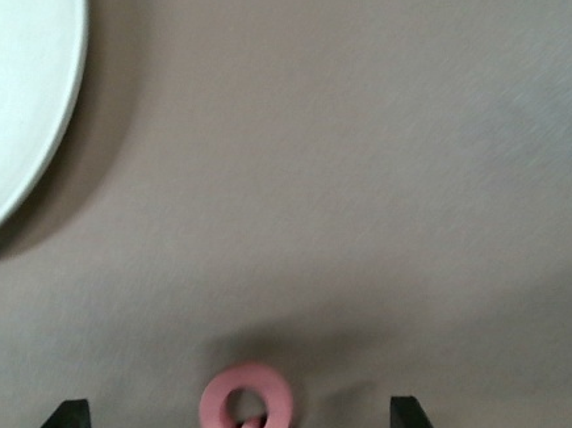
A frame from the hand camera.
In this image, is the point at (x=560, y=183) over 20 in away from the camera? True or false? false
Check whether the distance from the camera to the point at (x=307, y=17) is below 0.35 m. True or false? true
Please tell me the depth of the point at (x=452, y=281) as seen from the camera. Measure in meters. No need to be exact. Around 0.18 m.
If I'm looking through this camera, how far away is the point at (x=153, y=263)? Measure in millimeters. The point at (x=153, y=263) sits about 195 mm away.
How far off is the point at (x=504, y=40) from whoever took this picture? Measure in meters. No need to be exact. That's 0.18 m.
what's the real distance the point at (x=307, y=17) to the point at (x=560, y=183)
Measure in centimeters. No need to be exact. Close to 11 cm.
